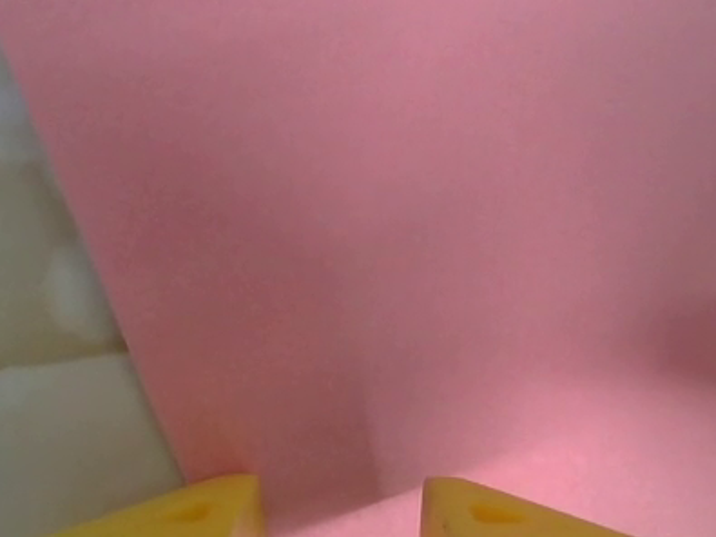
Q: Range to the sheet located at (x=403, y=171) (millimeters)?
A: 89 millimeters.
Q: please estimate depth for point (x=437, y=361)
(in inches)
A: 3.9 inches.
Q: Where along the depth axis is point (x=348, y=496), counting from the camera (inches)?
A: 3.9 inches.
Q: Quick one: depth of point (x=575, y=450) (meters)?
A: 0.113 meters.
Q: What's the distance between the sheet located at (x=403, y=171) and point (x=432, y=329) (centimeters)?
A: 2.2 centimeters.
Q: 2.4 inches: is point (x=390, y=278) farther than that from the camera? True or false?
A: True.
